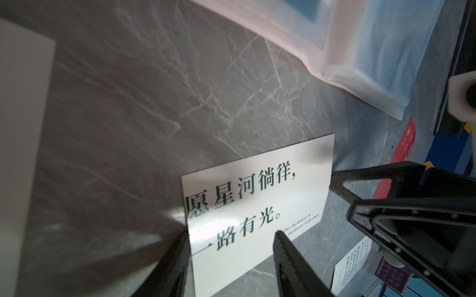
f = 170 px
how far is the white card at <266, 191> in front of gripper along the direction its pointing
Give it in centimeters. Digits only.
3.5
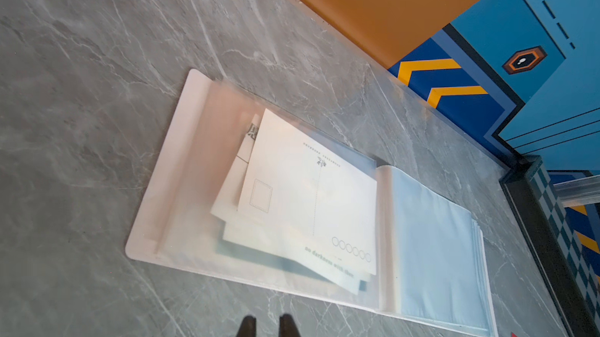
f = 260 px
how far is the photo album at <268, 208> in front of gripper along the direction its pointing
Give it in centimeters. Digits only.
10.4
